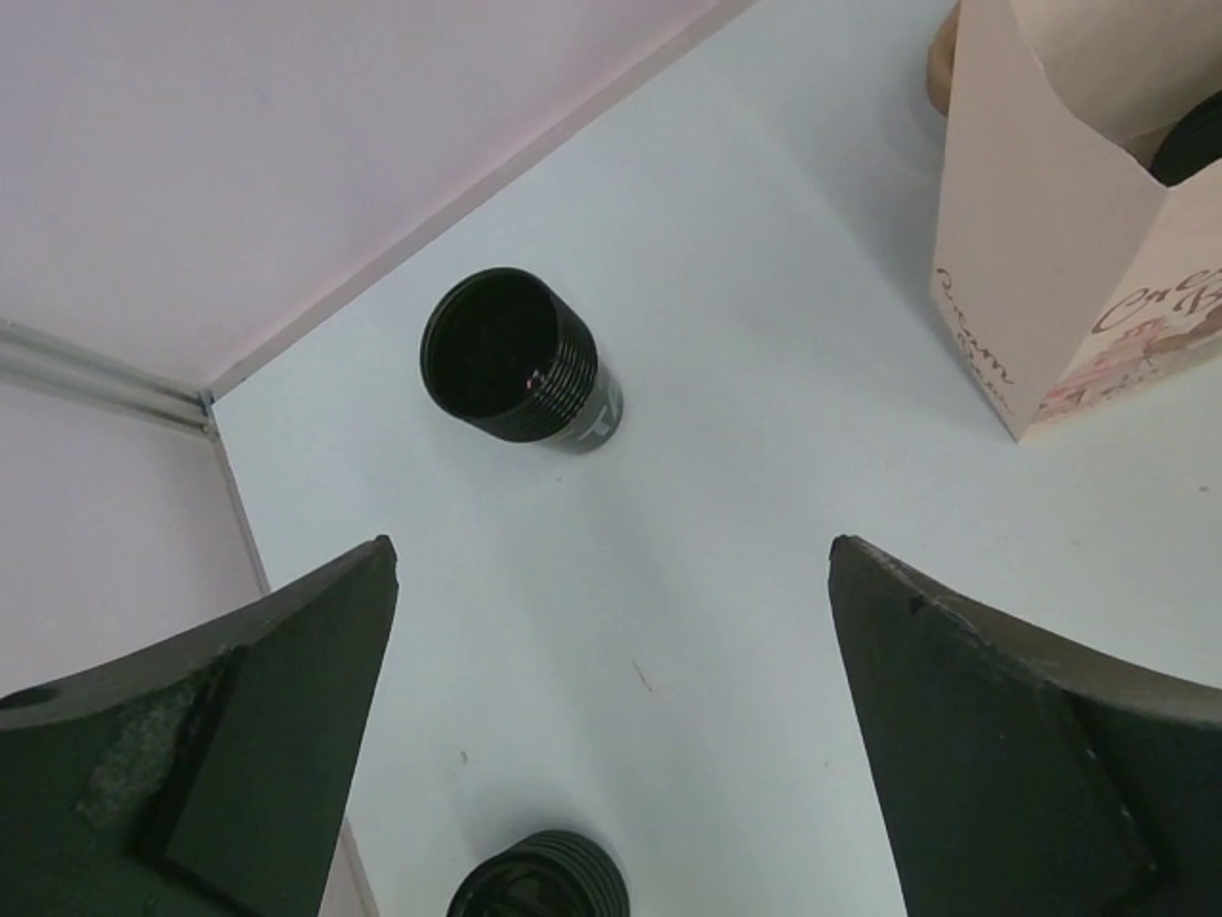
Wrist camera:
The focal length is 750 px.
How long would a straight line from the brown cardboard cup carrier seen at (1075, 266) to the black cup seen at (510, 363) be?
Around 32.0 cm

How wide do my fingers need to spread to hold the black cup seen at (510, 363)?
Around 8.4 cm

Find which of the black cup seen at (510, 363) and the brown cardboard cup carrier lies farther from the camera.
The black cup

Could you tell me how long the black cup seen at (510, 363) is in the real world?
Around 13.7 cm

